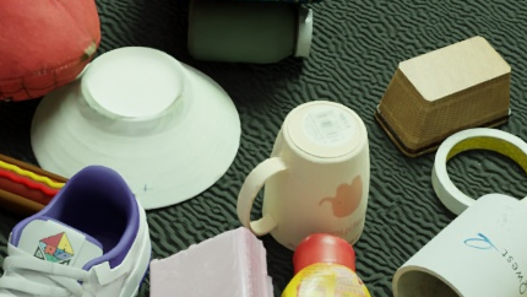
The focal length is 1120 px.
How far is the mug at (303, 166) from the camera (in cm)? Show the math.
Edges: (295, 107), (295, 248)
Physical size ≈ 10.9 cm
Size in the image = 248 − 107 = 141 px
Distance from the camera = focal length × physical size ÷ size in the image = 1120 × 10.9 ÷ 141 = 86.6 cm
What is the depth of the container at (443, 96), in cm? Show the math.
Edges: (377, 121), (510, 67)
Physical size ≈ 12.4 cm
Size in the image = √((510 − 377)² + (121 − 67)²) = 144 px
Distance from the camera = focal length × physical size ÷ size in the image = 1120 × 12.4 ÷ 144 = 96.4 cm
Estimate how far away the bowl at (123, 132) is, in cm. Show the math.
Edges: (30, 127), (241, 127)
Physical size ≈ 17.5 cm
Size in the image = 241 − 30 = 211 px
Distance from the camera = focal length × physical size ÷ size in the image = 1120 × 17.5 ÷ 211 = 92.9 cm
